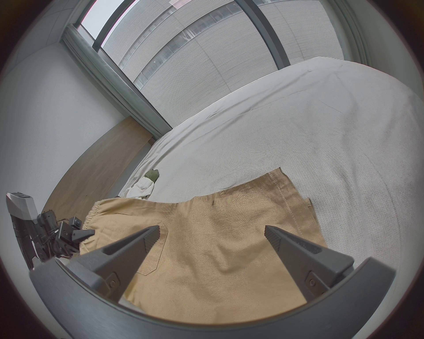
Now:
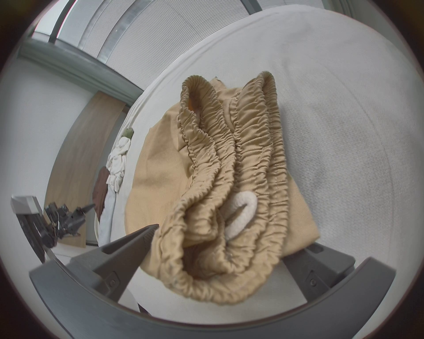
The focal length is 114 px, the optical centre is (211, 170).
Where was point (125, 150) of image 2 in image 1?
[146, 194]
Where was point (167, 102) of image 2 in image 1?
[206, 163]
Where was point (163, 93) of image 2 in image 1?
[199, 146]
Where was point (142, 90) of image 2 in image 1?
[171, 127]
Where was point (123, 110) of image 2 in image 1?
[149, 141]
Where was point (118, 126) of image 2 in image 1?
[140, 157]
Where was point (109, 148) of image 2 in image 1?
[126, 175]
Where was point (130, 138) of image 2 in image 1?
[153, 181]
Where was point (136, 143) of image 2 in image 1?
[162, 195]
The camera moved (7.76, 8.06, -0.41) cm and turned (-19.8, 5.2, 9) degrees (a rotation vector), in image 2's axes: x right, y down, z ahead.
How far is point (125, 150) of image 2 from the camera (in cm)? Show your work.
In image 1: (146, 194)
Lens distortion: too large to triangulate
Estimated depth: about 41.3 cm
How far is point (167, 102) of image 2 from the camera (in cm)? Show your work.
In image 1: (206, 163)
Lens distortion: too large to triangulate
Estimated depth: about 29.7 cm
